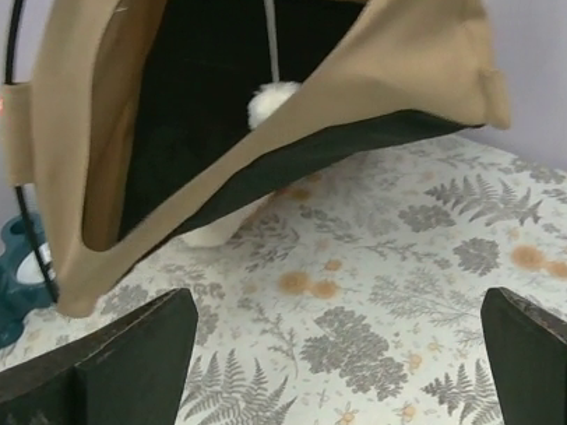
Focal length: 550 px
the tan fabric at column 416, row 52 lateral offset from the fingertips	4.6cm to the right
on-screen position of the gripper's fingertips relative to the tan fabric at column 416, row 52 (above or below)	below
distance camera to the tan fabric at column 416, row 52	31.2cm
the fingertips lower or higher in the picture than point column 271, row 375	higher
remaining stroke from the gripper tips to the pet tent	19.1cm
